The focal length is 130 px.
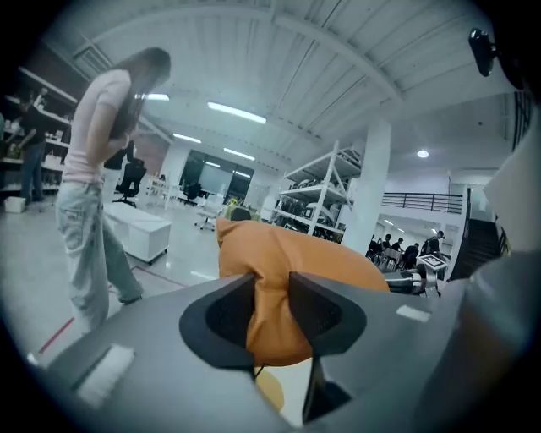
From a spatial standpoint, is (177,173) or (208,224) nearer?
(208,224)

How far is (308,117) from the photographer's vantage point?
2096 mm

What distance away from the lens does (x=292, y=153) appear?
3928 millimetres

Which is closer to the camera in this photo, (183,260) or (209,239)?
(183,260)

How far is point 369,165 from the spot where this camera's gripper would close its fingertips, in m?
1.767

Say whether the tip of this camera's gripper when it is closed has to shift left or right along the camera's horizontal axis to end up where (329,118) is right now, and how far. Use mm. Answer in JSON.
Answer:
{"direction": "right", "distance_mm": 1040}

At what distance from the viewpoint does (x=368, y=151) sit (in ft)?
4.328

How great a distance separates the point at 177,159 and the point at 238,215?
4.421m

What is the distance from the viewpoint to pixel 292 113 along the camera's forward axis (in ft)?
7.015

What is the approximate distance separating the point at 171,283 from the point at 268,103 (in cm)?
316.6

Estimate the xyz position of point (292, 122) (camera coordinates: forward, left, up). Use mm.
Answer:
(2402, -420, 1973)

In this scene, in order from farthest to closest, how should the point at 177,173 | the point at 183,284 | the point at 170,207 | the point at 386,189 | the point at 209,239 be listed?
the point at 386,189, the point at 177,173, the point at 170,207, the point at 209,239, the point at 183,284

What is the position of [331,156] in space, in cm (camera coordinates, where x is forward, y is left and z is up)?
(132.7, -68.5, 66.3)

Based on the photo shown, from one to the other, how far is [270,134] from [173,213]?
11.672 ft

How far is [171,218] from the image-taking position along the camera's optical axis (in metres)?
2.671

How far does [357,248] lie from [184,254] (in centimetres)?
224.7

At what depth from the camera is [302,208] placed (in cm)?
190.3

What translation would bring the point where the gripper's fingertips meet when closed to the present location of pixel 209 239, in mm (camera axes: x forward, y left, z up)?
(2329, 1316, -497)

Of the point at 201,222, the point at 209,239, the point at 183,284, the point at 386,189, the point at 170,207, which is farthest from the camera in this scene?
the point at 386,189

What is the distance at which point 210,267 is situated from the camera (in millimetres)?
1569

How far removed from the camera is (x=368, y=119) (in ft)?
4.526

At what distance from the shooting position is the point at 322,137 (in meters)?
2.569

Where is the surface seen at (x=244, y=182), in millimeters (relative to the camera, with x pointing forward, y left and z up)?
(5300, 1197, 1327)

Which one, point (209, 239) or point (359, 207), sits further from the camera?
point (209, 239)

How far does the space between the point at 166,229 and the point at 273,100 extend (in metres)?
2.727

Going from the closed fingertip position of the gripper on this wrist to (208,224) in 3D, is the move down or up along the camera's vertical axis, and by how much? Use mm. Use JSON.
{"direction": "down", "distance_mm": 245}

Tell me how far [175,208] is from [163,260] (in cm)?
324.0
